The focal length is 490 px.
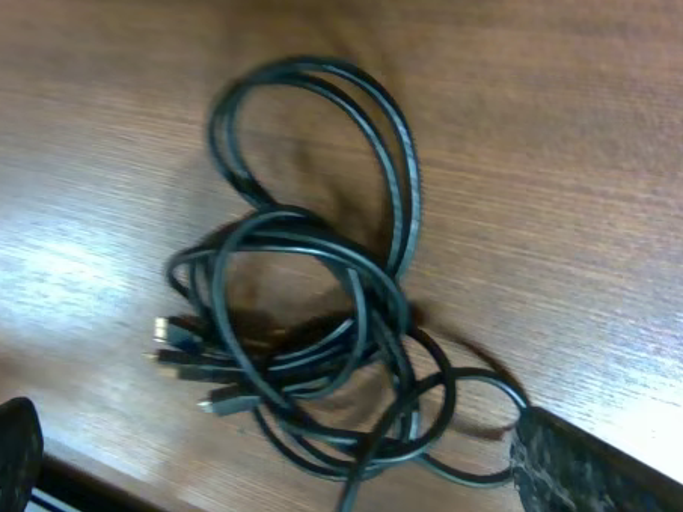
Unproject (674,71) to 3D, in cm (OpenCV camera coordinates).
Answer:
(11.9, -6.7, 19.0)

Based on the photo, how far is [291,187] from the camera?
0.238m

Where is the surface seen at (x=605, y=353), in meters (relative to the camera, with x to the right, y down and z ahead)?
(0.107, 0.040, 0.216)

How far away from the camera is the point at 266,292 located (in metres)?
0.253

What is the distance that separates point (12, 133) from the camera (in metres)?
0.279

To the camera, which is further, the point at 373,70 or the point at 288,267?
the point at 288,267

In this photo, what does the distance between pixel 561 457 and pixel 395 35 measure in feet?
0.591

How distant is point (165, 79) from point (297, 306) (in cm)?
13.7

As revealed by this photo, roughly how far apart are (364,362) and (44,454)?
0.856 ft

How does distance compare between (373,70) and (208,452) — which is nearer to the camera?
(373,70)

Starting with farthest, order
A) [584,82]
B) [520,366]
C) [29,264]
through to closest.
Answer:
[29,264]
[520,366]
[584,82]

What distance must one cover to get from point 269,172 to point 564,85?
130 mm

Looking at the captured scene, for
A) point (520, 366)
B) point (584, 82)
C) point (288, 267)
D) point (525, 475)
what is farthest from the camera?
point (288, 267)

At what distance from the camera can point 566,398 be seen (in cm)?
22.4

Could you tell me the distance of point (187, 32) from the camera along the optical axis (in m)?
0.236

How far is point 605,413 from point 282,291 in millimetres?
151

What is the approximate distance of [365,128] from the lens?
208 mm

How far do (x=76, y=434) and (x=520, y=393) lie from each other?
0.280 m

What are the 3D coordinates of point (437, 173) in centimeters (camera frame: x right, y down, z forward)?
(4.1, -3.6, 21.9)

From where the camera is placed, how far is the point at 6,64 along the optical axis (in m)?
0.271

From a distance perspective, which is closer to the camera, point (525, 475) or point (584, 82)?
point (525, 475)

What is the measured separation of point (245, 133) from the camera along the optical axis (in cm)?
23.9

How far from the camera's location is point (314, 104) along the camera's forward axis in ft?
0.743
